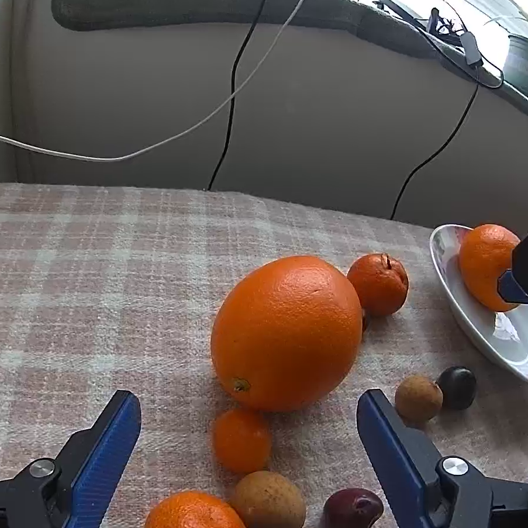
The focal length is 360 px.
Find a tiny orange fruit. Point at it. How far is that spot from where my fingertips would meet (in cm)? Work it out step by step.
Where the fingertips would meet: at (249, 394), depth ~ 13.1 cm
Tiny orange fruit: at (241, 440), depth ~ 13.7 cm
Forward = object depth - fingertip depth = 13.7 - 13.1 = 0.6 cm
Right of the fingertips ~ -0.3 cm
Down from the fingertips ~ 2.1 cm
Straight-line distance = sqrt(forward**2 + right**2 + down**2) = sqrt(0.6**2 + (-0.3)**2 + 2.1**2) = 2.2 cm
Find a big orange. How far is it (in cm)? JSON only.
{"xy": [287, 330], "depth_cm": 13.4}
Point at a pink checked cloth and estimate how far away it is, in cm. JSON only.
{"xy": [23, 321], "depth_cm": 16.3}
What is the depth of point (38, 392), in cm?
14.2
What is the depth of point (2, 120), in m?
0.290
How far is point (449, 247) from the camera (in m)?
0.272
